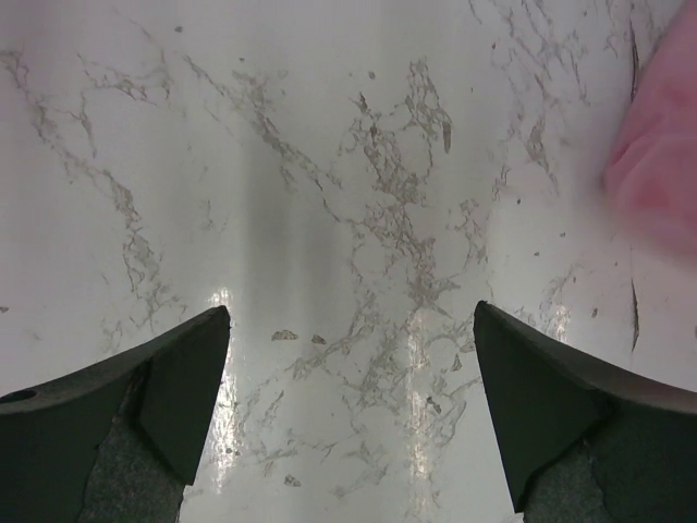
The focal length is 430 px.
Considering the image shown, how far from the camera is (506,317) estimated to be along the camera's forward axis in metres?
0.13

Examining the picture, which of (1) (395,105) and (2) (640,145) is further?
(2) (640,145)

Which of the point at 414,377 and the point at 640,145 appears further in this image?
the point at 640,145

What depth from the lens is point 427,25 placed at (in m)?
0.27

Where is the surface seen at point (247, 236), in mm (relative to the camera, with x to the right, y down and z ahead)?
(-65, -16, 258)

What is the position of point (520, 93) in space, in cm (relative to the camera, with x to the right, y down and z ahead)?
(11.0, -11.3, 28.2)

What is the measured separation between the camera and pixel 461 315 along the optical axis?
0.915 feet

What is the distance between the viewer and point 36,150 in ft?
0.79

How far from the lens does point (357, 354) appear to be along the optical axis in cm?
26.9

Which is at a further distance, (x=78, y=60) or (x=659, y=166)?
(x=659, y=166)

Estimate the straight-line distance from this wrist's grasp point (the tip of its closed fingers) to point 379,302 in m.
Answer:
0.12

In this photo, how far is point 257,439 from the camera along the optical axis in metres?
0.26

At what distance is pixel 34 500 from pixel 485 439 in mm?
271

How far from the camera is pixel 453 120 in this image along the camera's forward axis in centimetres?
27.6

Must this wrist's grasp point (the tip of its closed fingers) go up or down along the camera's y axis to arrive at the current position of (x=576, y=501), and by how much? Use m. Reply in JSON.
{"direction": "down", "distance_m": 0.027}

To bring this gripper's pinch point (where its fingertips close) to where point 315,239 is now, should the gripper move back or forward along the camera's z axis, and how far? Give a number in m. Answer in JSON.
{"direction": "forward", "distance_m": 0.115}

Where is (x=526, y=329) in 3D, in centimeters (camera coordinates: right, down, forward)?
(4.7, 1.8, 11.6)

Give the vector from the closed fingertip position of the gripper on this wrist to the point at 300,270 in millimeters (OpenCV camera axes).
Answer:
(-32, -14, 114)

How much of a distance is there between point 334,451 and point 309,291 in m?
0.10

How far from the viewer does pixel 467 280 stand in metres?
0.28

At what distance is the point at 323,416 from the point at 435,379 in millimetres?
75

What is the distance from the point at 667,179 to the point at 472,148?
14.6cm

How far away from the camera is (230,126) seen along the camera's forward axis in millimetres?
256

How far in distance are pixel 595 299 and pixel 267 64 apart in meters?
0.27

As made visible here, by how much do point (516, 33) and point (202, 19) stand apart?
20.1 cm
